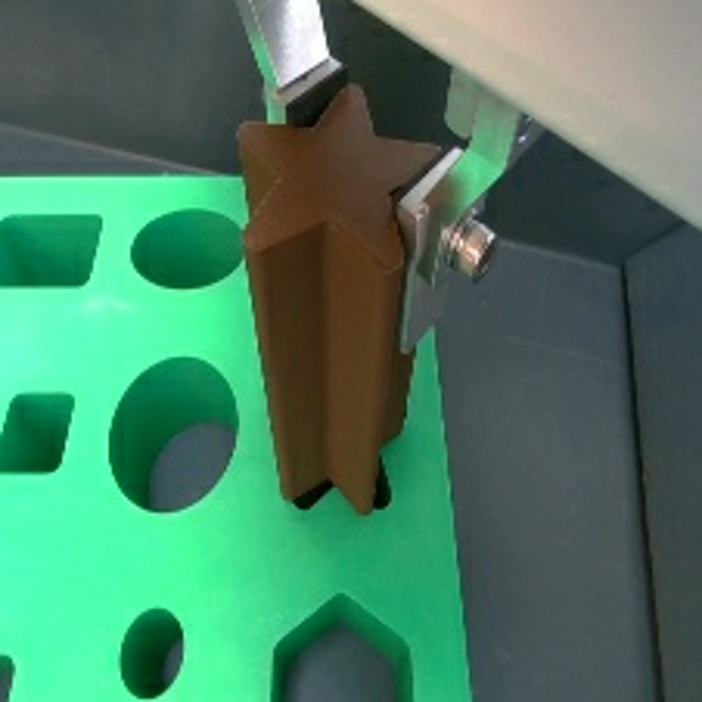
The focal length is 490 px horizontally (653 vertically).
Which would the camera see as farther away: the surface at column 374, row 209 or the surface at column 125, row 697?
The surface at column 125, row 697.
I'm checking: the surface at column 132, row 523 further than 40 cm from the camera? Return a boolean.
False
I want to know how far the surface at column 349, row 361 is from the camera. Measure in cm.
13.5 cm.
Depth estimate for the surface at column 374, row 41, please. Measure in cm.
26.5 cm.
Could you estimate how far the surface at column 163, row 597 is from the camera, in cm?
17.0 cm.
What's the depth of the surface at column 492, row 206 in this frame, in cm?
30.0 cm.
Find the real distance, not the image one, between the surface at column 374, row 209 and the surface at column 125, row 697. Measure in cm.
14.4 cm.
